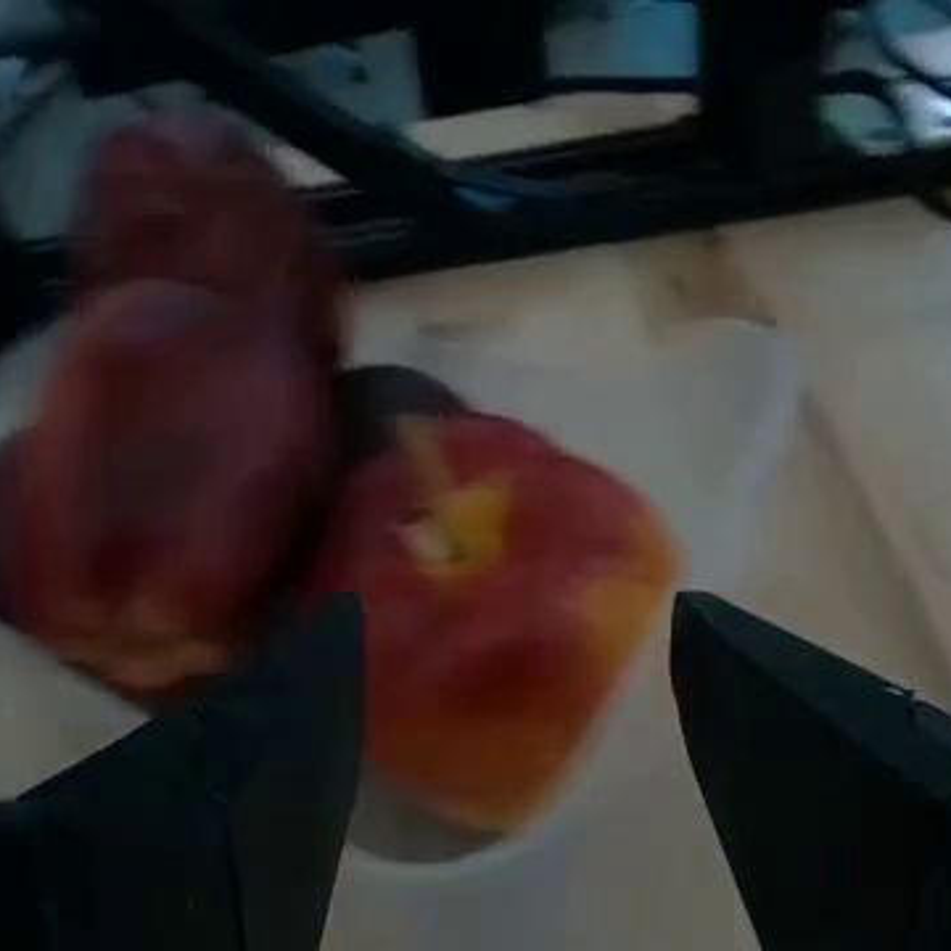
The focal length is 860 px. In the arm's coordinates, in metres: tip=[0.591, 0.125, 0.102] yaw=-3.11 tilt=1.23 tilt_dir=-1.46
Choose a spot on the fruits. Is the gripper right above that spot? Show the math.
Fruits: at (479, 608)
Where the gripper would land: (600, 943)
Error right in the image ≈ -0.010 m
Error up in the image ≈ 0.024 m
Image right, in the arm's axes = (cos(yaw), sin(yaw)) = (cos(-3.11), sin(-3.11)) = (-1.000, -0.032)
Image up, in the arm's axes = (-sin(yaw), cos(yaw)) = (0.032, -1.000)
Move = error right · image right + error up · image up = -0.010 · (-1.000, -0.032) + 0.024 · (0.032, -1.000) = (0.011, -0.024) m
New position = tip + move = (0.591, 0.125) + (0.011, -0.024) = (0.602, 0.101) m
Length of the move = √(0.011² + (-0.024)²) = 0.026 m
Lined up (within 0.02 m)? 0.026 ≥ 0.02, so no
